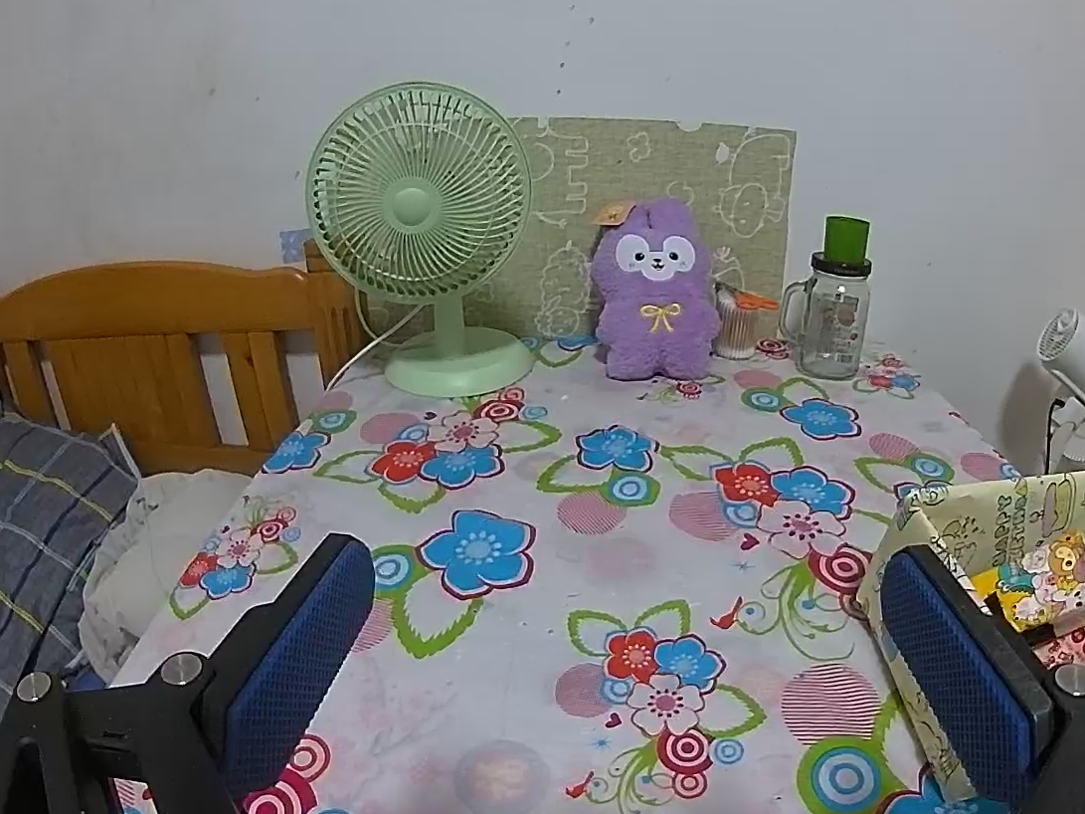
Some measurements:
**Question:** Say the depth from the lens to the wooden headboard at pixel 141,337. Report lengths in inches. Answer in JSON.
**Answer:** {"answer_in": 28.7}

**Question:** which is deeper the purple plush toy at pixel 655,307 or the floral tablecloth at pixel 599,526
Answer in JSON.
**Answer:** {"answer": "purple plush toy"}

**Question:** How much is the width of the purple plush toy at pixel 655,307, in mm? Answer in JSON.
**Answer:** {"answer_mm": 130}

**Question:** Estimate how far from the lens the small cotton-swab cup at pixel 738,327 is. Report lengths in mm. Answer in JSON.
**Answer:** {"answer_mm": 733}

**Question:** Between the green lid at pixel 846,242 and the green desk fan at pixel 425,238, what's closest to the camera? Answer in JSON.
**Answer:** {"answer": "green desk fan"}

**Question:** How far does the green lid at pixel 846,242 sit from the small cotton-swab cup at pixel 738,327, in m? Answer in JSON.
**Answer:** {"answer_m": 0.168}

